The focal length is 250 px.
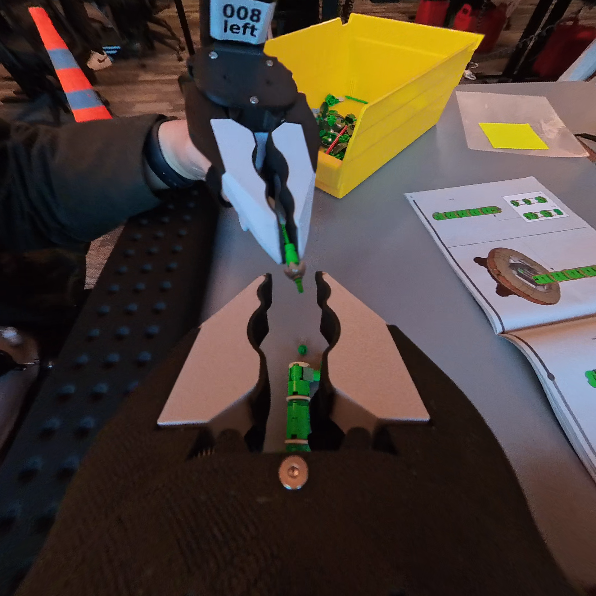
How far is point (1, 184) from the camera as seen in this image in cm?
26.4

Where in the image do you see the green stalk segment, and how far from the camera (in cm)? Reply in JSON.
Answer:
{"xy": [298, 406], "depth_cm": 16.9}

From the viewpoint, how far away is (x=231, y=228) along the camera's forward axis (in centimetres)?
28.7

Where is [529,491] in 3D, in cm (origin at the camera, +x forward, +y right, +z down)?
(15.4, 14.3, 11.9)

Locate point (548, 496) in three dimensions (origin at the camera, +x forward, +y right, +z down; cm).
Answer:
(15.3, 15.3, 12.1)

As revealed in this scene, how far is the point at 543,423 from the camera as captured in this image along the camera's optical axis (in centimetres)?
17.4

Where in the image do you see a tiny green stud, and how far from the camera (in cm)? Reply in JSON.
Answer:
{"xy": [302, 349], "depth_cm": 20.2}

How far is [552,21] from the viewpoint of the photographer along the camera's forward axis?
1.893 metres

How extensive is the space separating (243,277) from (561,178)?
1.401ft

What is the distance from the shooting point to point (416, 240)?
0.271m

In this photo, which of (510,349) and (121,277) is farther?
(121,277)

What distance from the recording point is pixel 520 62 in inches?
86.06

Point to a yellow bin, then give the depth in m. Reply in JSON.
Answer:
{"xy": [403, 97], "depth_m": 0.264}

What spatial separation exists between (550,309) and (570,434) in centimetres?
10.2

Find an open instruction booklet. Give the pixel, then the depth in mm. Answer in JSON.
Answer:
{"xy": [516, 258], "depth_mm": 253}

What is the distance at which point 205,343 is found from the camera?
87 millimetres

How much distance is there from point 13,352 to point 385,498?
1.271 feet

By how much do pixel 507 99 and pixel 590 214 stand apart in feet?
1.045

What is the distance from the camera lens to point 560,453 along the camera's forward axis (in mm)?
164

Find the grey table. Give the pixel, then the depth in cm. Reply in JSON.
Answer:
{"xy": [403, 258], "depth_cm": 25.8}

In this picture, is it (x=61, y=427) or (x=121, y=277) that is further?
(x=121, y=277)

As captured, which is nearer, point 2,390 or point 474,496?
point 474,496
